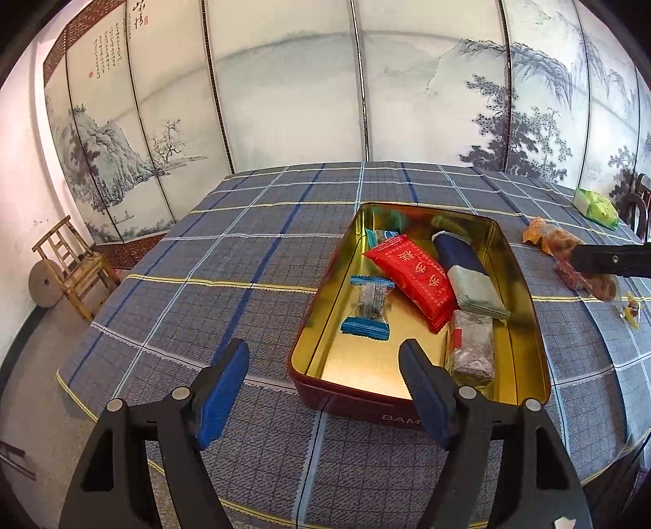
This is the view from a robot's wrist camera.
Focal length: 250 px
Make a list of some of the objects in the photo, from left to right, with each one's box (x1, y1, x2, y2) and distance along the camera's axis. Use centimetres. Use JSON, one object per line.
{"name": "blue clear snack packet", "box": [341, 275, 395, 341], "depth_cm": 21.2}
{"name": "red snack packet", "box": [364, 234, 458, 333], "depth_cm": 23.2}
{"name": "blue clear snack packet", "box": [365, 229, 400, 249], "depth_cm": 28.4}
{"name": "navy and white packet", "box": [432, 231, 511, 319], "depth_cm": 19.9}
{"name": "clear plastic wrapped snack", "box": [445, 310, 495, 388], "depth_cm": 15.0}

